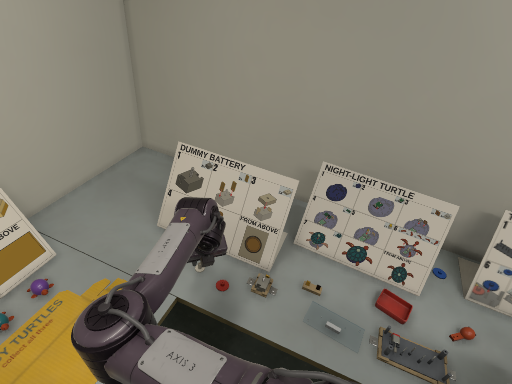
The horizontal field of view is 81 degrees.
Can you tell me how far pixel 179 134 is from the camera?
1322 mm

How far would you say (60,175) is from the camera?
1077 mm

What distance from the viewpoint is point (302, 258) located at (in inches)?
39.42

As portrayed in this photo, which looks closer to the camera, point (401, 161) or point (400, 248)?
point (400, 248)

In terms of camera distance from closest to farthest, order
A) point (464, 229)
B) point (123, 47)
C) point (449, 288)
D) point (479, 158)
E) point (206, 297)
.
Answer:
1. point (206, 297)
2. point (479, 158)
3. point (449, 288)
4. point (464, 229)
5. point (123, 47)

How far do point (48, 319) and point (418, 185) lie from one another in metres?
1.168

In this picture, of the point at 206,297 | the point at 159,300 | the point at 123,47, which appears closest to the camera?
the point at 159,300

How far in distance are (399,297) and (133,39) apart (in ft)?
4.276

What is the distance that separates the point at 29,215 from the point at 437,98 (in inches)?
53.24

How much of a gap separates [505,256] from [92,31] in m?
1.505

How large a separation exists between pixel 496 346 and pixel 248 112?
105.4 cm

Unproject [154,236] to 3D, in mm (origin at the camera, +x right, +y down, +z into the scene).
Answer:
(-340, 149, 1002)

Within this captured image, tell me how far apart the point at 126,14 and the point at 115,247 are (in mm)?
849

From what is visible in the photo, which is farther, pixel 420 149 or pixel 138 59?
pixel 138 59

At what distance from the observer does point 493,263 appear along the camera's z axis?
91.4 centimetres

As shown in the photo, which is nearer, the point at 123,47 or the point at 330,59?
the point at 330,59

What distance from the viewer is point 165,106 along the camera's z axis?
4.160 feet

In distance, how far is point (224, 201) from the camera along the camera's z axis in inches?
37.80

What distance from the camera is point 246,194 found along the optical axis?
93.8 cm

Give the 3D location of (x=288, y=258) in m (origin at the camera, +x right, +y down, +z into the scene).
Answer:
(0.108, 0.221, 0.994)

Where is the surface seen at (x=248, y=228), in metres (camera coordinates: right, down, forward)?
(-0.024, 0.115, 0.944)

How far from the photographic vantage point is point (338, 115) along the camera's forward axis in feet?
3.308

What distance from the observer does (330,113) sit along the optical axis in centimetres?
101.5
